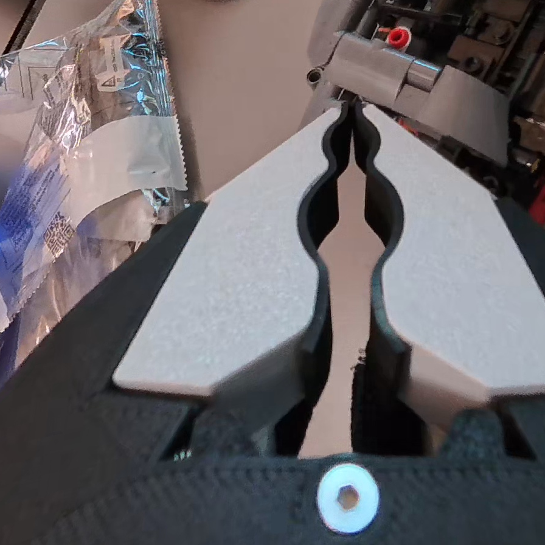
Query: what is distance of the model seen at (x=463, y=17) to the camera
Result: about 0.121 metres
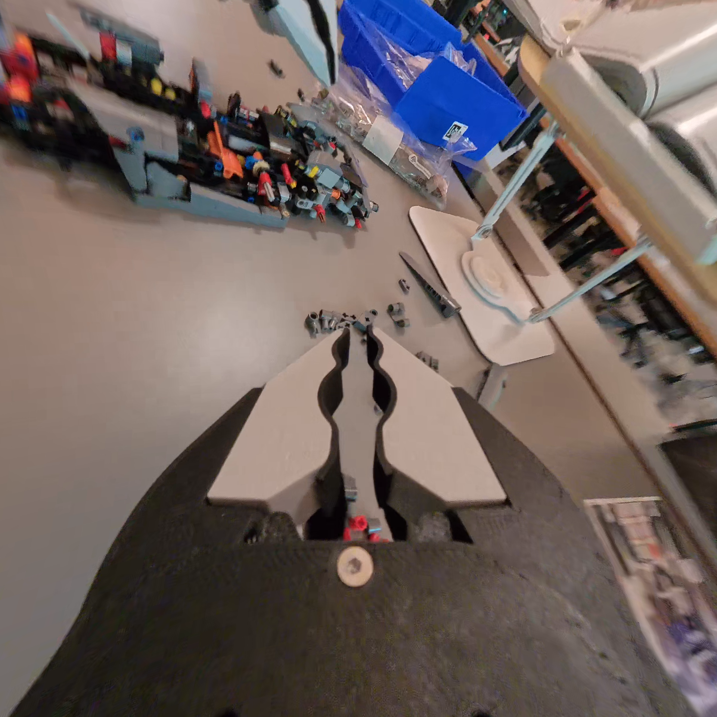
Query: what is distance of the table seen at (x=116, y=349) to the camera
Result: about 0.154 metres
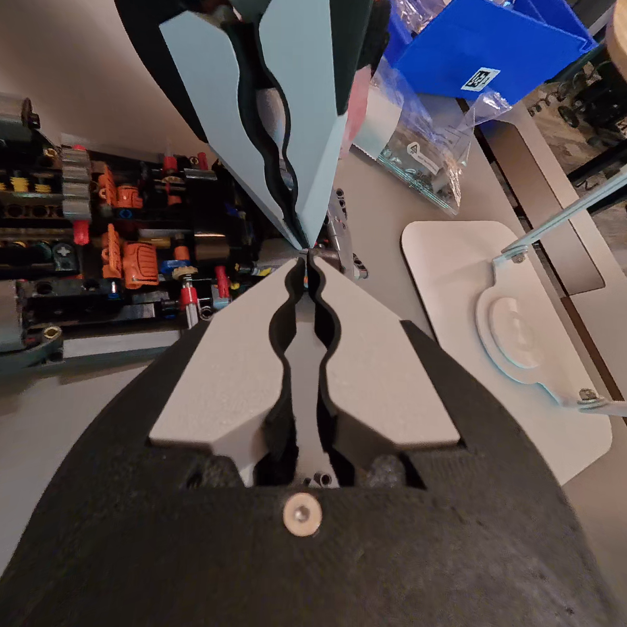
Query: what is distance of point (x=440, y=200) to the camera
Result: about 0.305 metres
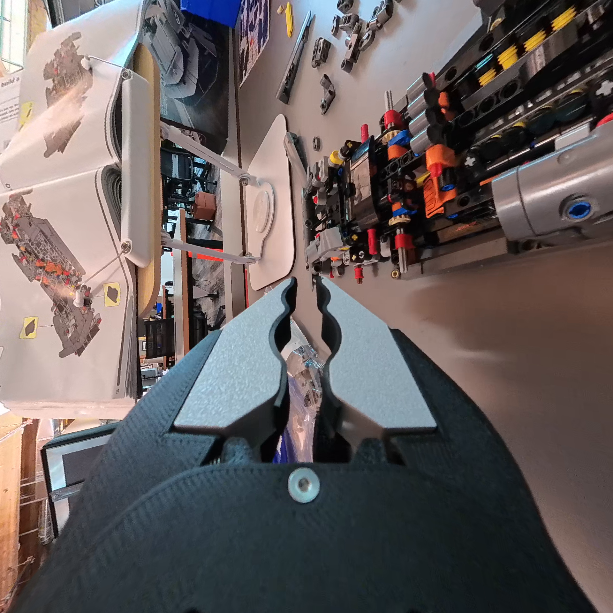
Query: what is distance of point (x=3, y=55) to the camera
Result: about 4.366 metres
